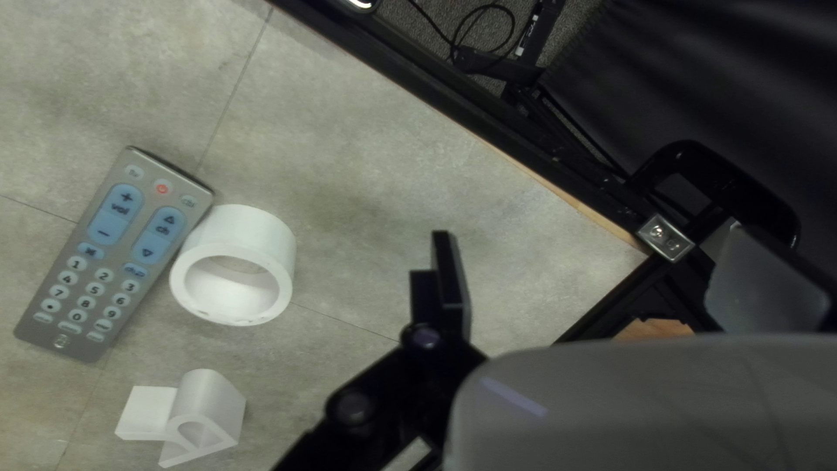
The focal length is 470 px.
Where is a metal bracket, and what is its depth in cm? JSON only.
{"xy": [658, 231], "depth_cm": 32.1}
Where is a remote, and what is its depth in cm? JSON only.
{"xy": [149, 205], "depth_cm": 24.8}
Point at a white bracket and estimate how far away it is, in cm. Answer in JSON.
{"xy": [190, 416], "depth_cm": 32.5}
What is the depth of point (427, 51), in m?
0.248
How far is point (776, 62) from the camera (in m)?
0.639
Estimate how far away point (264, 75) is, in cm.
23.5
